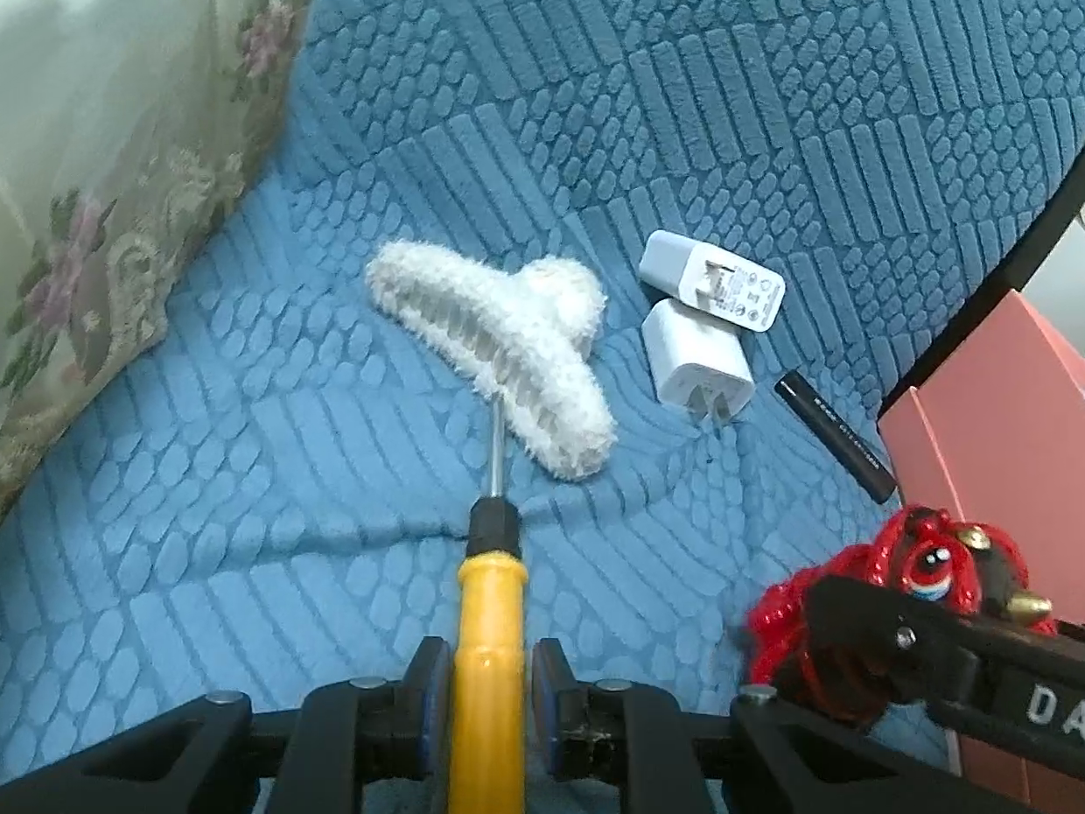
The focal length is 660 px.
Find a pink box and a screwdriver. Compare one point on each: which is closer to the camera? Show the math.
Pink box: pixel (1019, 478), depth ≈ 23.2 cm
Screwdriver: pixel (492, 653), depth ≈ 14.8 cm
Comparison: 14.8 < 23.2
Answer: screwdriver
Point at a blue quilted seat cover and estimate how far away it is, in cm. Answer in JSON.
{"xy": [757, 128], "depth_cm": 24.1}
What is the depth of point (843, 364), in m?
0.320
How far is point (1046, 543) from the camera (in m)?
0.208
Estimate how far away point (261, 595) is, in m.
0.168
